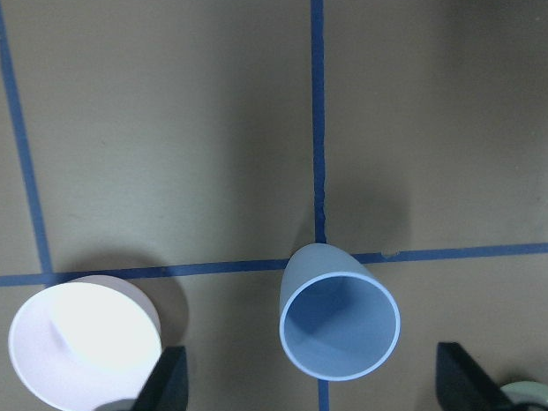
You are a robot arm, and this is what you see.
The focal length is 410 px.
Could you estimate how far the point at (364, 279) is from the camera?
~26.7 cm

Would you say the point at (485, 253) or the point at (424, 34) is farther from the camera?
the point at (485, 253)

Judging from the image, how far is the point at (50, 132) from the point at (364, 279)?
~26.5 cm

How far would I have to move to get from the point at (485, 253) to the point at (424, 34) in a straight line?
~19.5 cm

How far is the point at (206, 323) from me, looking through this camera?
~37.2 cm

